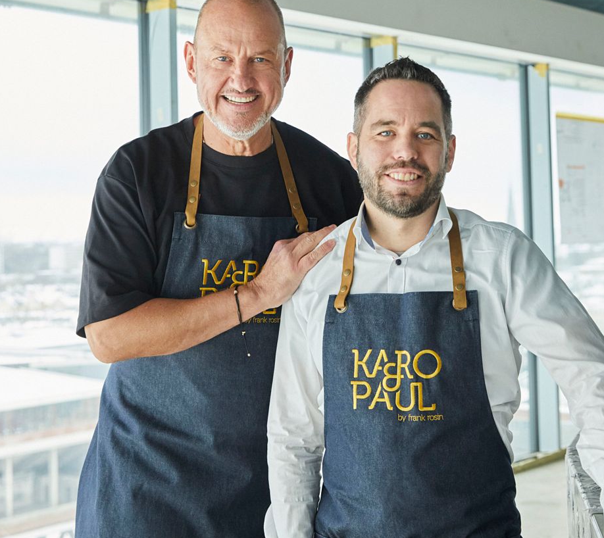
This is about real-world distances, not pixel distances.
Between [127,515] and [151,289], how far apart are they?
0.53m

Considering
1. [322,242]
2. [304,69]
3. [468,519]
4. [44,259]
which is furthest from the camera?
[304,69]

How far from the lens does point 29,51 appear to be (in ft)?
10.6

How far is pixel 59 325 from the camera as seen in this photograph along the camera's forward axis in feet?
11.2

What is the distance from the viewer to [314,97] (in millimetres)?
4273

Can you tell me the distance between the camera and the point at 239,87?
1.79 m

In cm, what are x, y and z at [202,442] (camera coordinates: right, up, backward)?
(-23, -40, -183)

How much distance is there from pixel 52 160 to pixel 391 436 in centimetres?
236

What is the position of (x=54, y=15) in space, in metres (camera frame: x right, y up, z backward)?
(-1.04, 1.07, -3.30)

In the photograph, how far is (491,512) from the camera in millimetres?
1513

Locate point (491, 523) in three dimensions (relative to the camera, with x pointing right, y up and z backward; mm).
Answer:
(362, -485, -1514)

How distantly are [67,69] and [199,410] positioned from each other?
207 cm

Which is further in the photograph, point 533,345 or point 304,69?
point 304,69

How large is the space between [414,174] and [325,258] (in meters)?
0.27

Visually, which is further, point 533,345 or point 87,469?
point 87,469

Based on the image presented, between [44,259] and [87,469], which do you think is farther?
[44,259]

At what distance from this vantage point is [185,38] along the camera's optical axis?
378 centimetres

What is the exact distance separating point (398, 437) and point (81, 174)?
2.39 meters

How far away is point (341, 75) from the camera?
440 cm

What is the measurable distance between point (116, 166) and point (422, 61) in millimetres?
3391

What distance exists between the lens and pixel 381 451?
1515mm

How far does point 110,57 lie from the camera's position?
349 cm

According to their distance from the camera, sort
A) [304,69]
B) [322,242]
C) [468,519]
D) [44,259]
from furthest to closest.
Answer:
[304,69] > [44,259] > [322,242] > [468,519]
